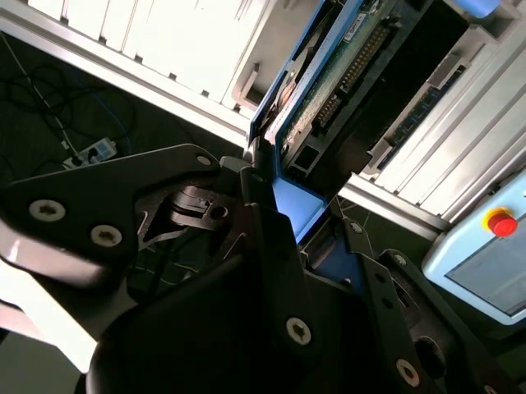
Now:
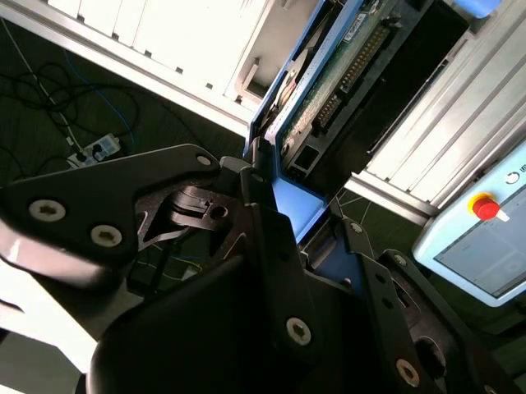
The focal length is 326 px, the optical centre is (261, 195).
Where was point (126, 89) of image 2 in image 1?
[122, 91]
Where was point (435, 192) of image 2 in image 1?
[446, 205]
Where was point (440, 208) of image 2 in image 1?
[452, 222]
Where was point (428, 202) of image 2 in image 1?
[439, 216]
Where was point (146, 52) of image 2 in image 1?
[137, 56]
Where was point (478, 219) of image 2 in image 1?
[493, 235]
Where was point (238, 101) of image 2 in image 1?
[236, 109]
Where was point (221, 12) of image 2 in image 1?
[218, 14]
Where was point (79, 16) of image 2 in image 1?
[62, 17]
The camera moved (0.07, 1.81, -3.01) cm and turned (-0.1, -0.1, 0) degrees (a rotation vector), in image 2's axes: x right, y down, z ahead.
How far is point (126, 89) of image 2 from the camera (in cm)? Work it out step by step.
In image 1: (122, 91)
Lens distortion: small
Without the rotation = (122, 91) rotated by (0.1, 0.1, 0) degrees = (123, 90)
Disparity in x = 123 − 126 = -3 px, too small to triangulate
Depth ≈ 120.8 cm
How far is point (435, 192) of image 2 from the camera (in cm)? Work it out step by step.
In image 1: (446, 205)
Lens distortion: small
Without the rotation = (446, 205) rotated by (0.1, 0.1, 0) degrees = (447, 204)
Disparity in x = 447 − 435 = 12 px
Pixels from centre = 447 − 261 = 186 px
Depth = (focal length × move right − pixels from centre × move ahead) / disparity = (326 × 0.07 − 186 × (-3.01)) / 12 = (22.82 − (-559.86)) / 12 = 582.68 / 12 = 48.6 cm
